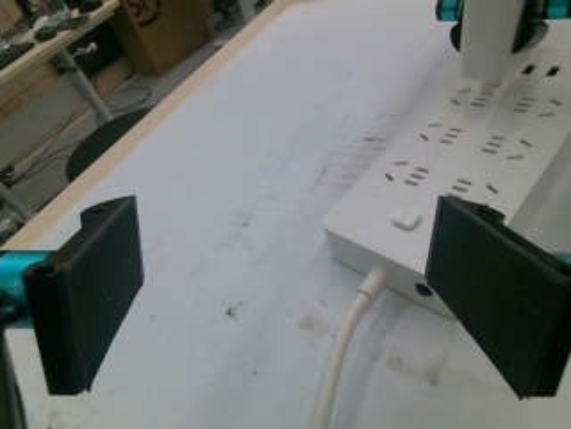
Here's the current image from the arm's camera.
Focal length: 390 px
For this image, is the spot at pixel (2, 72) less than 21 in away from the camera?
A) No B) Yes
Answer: A
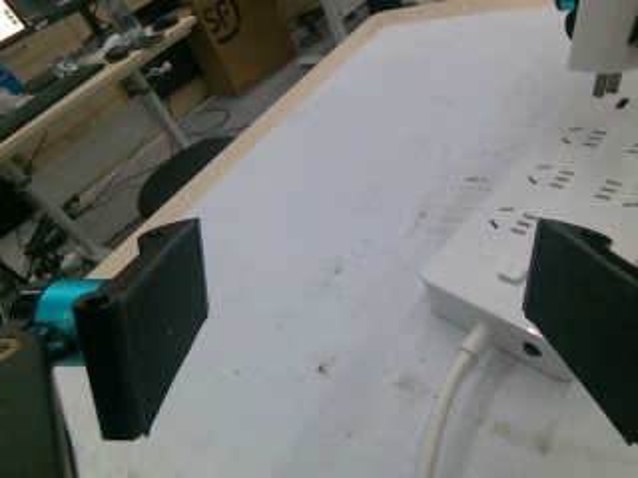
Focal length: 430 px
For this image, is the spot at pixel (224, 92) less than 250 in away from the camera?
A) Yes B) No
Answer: A
